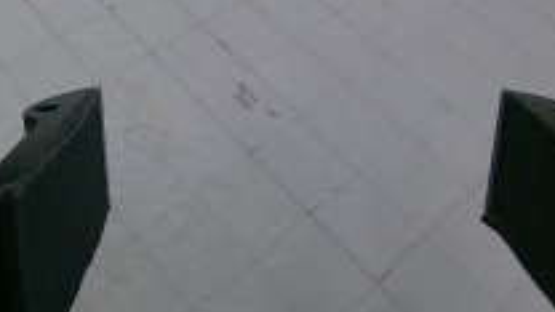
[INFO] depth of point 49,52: 6.9 in
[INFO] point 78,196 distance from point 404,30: 5.6 in
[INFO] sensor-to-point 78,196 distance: 3.3 in
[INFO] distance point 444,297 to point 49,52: 5.3 in
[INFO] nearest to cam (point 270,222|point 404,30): point 270,222
